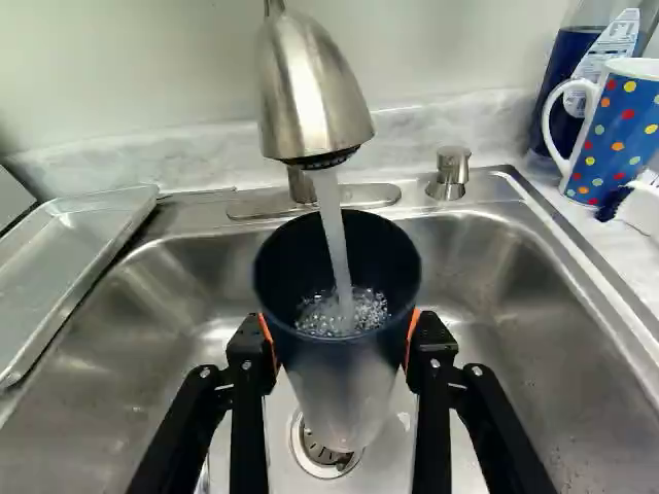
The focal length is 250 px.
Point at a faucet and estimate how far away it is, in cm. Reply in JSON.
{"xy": [447, 187], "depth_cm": 33.6}
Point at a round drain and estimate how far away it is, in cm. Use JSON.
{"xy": [321, 462], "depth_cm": 32.3}
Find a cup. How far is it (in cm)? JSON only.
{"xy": [616, 144], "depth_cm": 25.3}
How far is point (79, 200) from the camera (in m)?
0.430
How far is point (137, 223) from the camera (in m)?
0.356
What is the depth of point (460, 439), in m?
0.318
